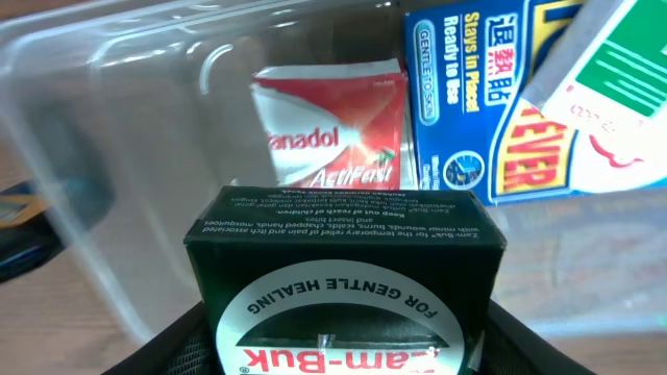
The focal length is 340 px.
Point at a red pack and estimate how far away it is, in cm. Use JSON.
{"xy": [329, 105], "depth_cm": 15.0}
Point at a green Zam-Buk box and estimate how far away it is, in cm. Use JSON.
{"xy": [346, 274], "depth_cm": 6.4}
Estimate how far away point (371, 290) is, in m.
0.065
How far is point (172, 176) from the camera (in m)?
0.218
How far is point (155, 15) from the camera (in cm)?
17.6
